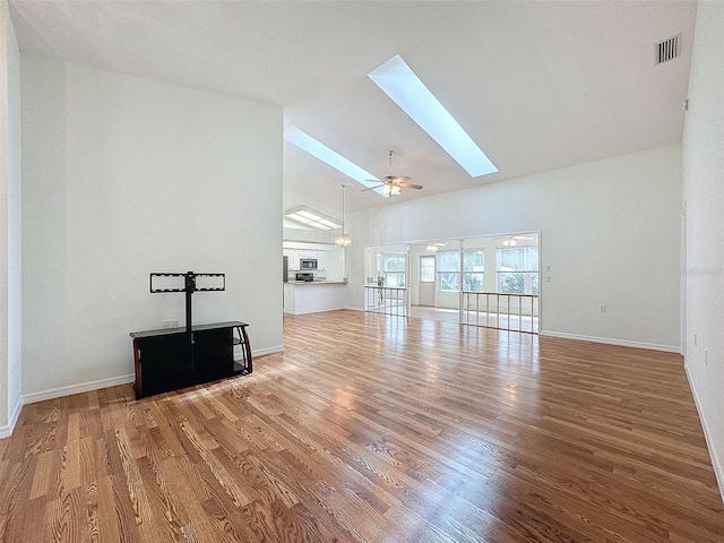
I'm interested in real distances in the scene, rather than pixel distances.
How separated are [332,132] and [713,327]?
5.45 m

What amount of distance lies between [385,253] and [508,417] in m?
7.93

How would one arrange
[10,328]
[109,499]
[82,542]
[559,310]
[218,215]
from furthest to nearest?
[559,310], [218,215], [10,328], [109,499], [82,542]

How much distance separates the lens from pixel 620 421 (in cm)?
259

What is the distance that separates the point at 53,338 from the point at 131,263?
100 centimetres

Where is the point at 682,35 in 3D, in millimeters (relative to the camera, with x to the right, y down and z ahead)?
(2999, -2206, 2949)

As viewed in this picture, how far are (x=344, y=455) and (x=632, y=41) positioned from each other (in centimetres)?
456

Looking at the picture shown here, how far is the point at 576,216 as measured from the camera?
18.6 feet

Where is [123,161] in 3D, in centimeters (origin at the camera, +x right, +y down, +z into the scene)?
(-264, -122, 350)

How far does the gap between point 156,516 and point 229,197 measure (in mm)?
3540

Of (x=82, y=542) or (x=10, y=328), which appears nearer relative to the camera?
(x=82, y=542)

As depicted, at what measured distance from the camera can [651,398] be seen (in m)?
3.05

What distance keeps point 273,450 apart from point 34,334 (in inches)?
110

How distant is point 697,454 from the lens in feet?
6.97

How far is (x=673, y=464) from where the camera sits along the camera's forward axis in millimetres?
2010

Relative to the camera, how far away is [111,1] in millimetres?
2645

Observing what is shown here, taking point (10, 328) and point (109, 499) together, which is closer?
point (109, 499)

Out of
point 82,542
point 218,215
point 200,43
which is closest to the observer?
point 82,542

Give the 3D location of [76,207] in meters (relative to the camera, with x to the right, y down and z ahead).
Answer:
(-2.95, -0.66, 3.26)

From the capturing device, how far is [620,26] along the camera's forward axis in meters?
2.95

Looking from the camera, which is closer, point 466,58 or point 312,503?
point 312,503

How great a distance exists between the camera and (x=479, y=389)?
3.27m

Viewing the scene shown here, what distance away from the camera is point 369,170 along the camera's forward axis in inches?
276
